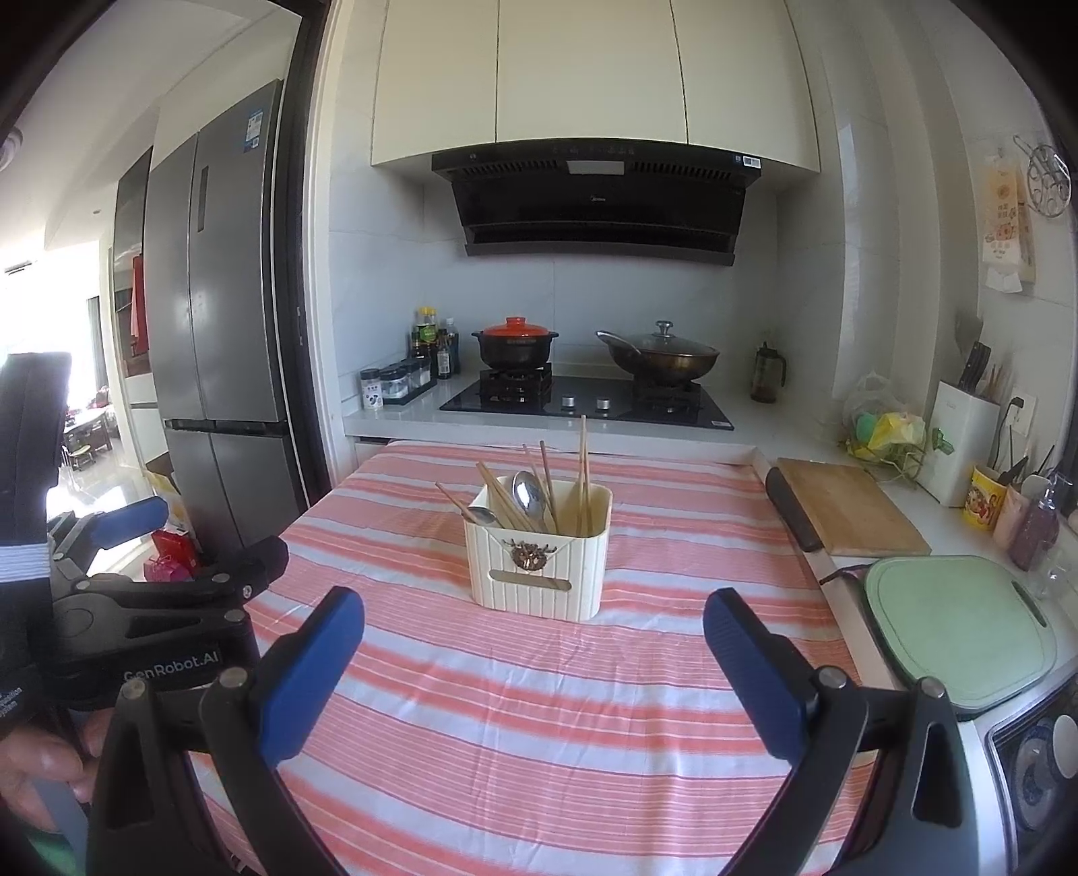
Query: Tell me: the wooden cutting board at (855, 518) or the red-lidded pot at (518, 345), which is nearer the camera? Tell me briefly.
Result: The wooden cutting board, I think.
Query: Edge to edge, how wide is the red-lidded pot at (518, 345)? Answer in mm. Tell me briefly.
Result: The red-lidded pot at (518, 345): about 201 millimetres.
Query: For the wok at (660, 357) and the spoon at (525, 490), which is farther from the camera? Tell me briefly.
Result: The wok is the farther one.
